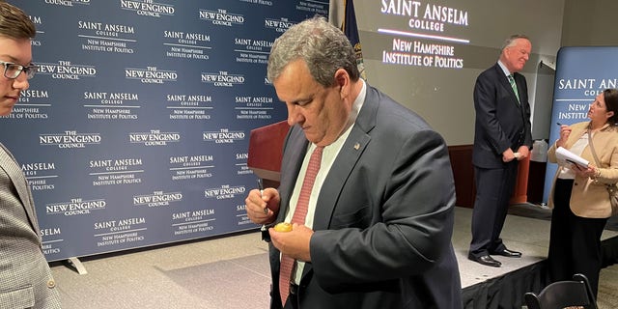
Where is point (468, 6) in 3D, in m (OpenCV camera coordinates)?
(1.95, -1.81, 6.08)

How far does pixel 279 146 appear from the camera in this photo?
2775 mm

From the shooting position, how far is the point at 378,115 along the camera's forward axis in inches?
47.5

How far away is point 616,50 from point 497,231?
3106mm

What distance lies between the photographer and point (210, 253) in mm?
3934

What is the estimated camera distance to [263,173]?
2.70 m

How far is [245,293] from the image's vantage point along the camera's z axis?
3211mm

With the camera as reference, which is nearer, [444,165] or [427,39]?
[444,165]

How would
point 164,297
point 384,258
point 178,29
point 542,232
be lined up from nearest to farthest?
1. point 384,258
2. point 164,297
3. point 178,29
4. point 542,232

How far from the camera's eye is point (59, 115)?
333 centimetres

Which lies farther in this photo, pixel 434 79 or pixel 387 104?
pixel 434 79

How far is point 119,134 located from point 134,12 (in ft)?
2.91

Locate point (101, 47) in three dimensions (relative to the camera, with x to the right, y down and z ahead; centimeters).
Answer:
(-144, -74, 345)

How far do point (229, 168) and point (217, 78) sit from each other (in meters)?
0.76

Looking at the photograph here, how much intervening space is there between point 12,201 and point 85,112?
238cm

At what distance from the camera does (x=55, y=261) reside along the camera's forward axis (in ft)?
11.3

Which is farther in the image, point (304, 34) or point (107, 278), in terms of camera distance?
point (107, 278)

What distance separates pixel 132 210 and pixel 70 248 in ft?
1.59

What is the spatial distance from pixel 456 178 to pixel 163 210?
3760mm

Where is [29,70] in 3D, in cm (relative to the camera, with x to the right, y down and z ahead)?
(-72, -22, 128)

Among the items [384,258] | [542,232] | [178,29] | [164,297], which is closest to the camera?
[384,258]

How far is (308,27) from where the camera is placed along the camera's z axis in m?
1.15

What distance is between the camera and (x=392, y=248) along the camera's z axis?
1.06 meters
